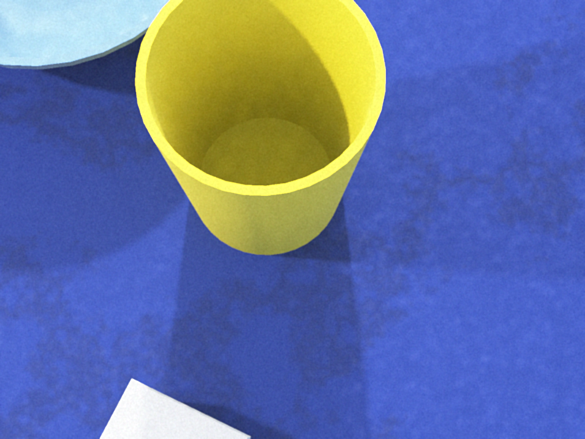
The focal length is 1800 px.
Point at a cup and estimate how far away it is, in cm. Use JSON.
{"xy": [262, 110], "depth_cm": 66.0}
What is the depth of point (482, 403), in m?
0.636
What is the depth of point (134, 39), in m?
0.634
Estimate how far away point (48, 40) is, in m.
0.669
